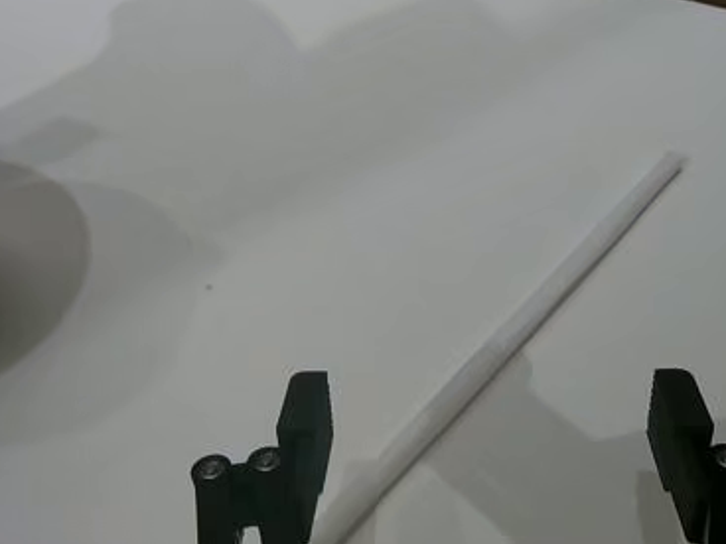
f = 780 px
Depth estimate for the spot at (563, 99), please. 313 mm
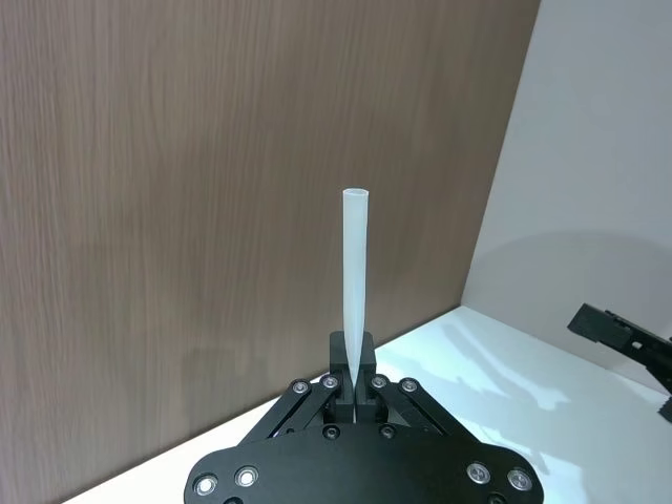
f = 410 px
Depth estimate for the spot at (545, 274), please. 769 mm
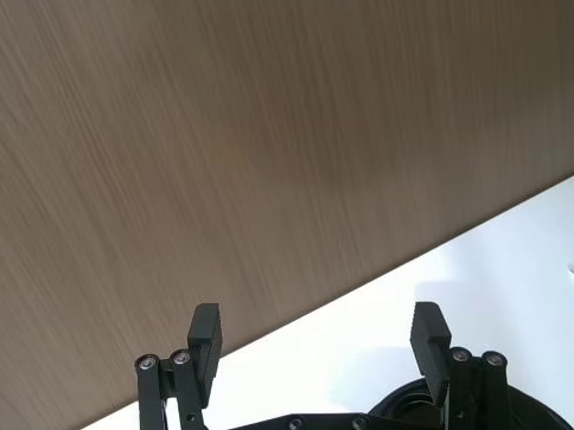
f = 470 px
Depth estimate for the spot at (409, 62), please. 410 mm
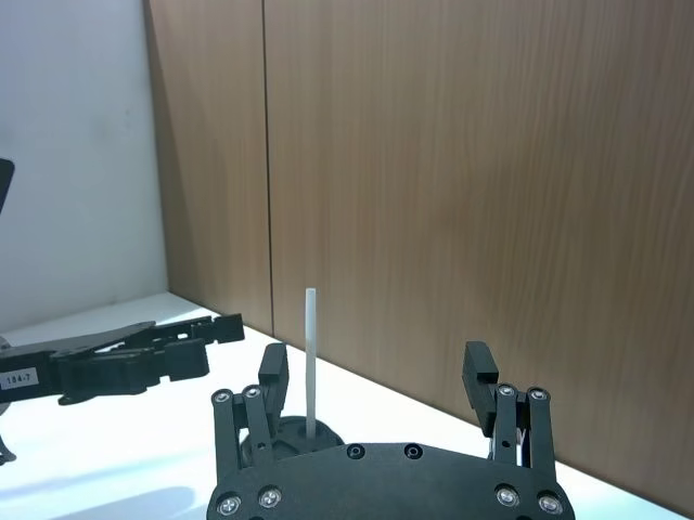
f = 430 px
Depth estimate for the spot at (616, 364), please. 405 mm
